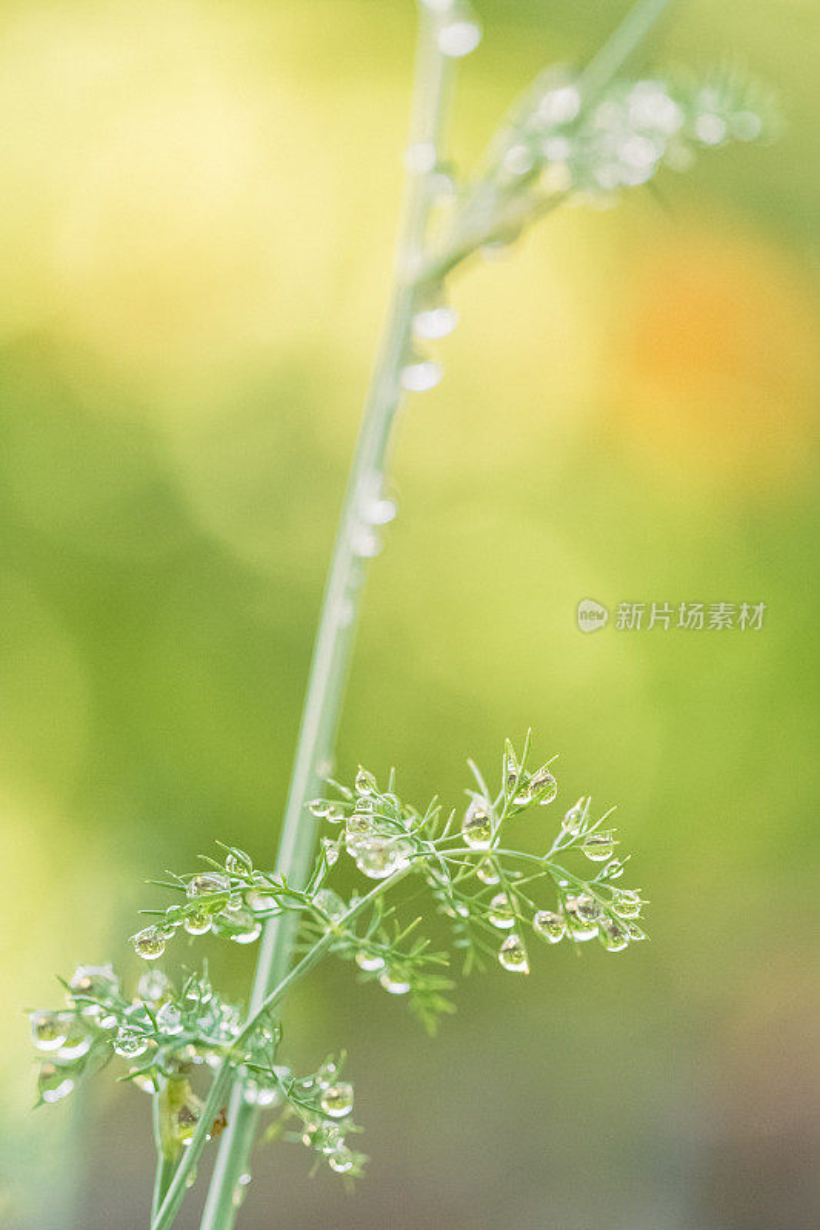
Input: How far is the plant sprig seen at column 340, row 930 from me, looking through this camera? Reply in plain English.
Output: The depth is 6.7 inches.
